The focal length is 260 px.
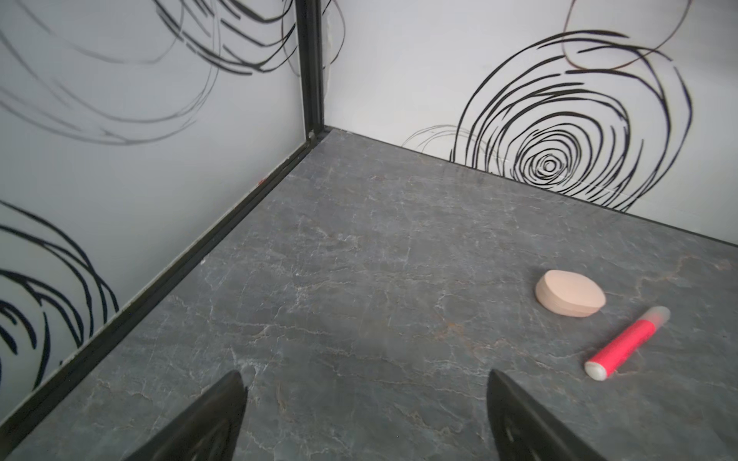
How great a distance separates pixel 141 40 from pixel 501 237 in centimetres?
42.4

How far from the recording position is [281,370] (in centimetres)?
21.1

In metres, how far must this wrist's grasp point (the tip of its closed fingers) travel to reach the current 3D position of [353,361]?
0.14

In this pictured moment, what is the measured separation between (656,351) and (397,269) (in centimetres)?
26.6

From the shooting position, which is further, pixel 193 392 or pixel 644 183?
pixel 644 183

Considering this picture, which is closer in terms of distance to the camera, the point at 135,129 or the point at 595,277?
the point at 135,129

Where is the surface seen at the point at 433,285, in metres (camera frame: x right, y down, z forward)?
(0.073, 0.053, 0.279)

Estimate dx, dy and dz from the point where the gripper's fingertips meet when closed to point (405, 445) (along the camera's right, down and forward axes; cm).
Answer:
(2.8, 9.4, 9.2)

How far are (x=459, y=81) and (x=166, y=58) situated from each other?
0.39 metres

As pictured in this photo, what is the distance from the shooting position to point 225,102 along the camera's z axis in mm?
325

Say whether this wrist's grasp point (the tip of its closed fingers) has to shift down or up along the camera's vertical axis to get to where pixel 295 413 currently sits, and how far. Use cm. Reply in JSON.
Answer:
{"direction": "down", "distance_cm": 7.6}

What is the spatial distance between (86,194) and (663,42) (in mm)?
646

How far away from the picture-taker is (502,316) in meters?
0.26

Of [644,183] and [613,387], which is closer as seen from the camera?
[613,387]

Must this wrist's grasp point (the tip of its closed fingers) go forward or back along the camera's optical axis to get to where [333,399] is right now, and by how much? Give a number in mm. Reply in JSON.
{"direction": "forward", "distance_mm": 106}

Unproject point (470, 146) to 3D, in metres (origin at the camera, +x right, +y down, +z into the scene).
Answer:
(0.189, -0.147, 0.469)

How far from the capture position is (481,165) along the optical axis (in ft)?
1.57

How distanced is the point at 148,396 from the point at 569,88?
58.6 cm

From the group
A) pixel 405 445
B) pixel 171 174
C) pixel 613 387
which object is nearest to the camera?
pixel 405 445

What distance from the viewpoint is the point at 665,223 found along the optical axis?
42.8 cm

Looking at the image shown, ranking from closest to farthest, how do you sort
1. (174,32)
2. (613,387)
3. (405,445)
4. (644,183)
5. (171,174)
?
(405,445), (613,387), (174,32), (171,174), (644,183)

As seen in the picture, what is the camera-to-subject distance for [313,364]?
0.708 feet

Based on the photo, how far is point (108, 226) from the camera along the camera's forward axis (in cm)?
24.3

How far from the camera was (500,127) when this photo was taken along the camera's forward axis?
0.44m

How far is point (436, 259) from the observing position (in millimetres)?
303

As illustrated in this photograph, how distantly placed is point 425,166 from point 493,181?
11.3 cm

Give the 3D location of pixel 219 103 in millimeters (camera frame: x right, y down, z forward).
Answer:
(-181, -149, 317)
